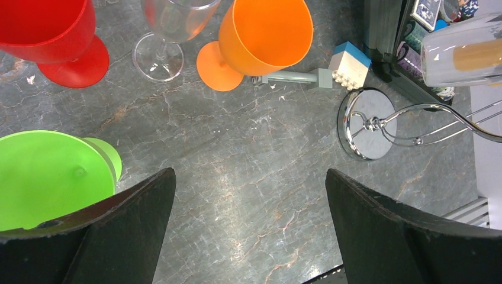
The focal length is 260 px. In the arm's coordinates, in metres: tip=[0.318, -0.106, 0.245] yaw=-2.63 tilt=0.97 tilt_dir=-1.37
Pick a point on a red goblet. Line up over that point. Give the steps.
Red goblet: at (47, 26)
Spot straight below the gripper: (186, 159)
Error right in the image ≈ -0.135 m
Error up in the image ≈ 0.122 m
Image right, in the arm's axes = (cos(yaw), sin(yaw)) = (cos(-2.63), sin(-2.63)) = (-0.872, -0.490)
Image up, in the arm's axes = (-sin(yaw), cos(yaw)) = (0.490, -0.872)
Move = error right * image right + error up * image up = -0.135 * (-0.872, -0.490) + 0.122 * (0.490, -0.872) = (0.177, -0.040) m
Target = tip + move = (0.318, -0.106) + (0.177, -0.040) = (0.495, -0.146) m
Length of the move = sqrt(0.177^2 + (-0.040)^2) = 0.181 m
Lined up before the move (within 0.02 m)? 0.181 >= 0.02, so no
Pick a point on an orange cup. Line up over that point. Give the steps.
Orange cup: at (264, 42)
Spot straight below the gripper: (186, 159)
Error right in the image ≈ 0.073 m
Error up in the image ≈ 0.140 m
Image right, in the arm's axes = (cos(yaw), sin(yaw)) = (cos(-2.63), sin(-2.63)) = (-0.872, -0.490)
Image up, in the arm's axes = (-sin(yaw), cos(yaw)) = (0.490, -0.872)
Move = error right * image right + error up * image up = 0.073 * (-0.872, -0.490) + 0.140 * (0.490, -0.872) = (0.005, -0.158) m
Target = tip + move = (0.318, -0.106) + (0.005, -0.158) = (0.323, -0.264) m
Length of the move = sqrt(0.005^2 + (-0.158)^2) = 0.158 m
Lined up before the move (within 0.02 m)? 0.158 >= 0.02, so no
